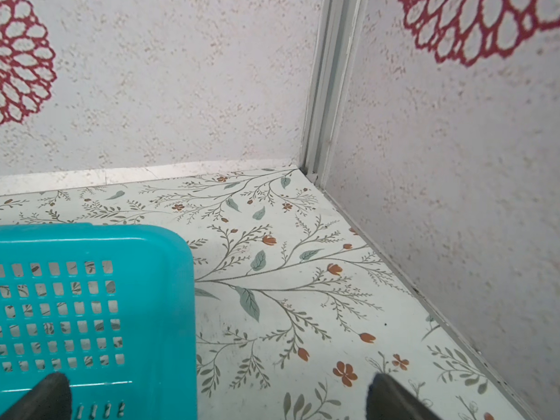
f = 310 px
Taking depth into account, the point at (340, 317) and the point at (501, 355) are 6.0 in apart.
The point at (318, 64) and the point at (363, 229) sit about 9.2 in from each other.
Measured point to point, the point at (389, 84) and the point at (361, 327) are 11.1 in apart.
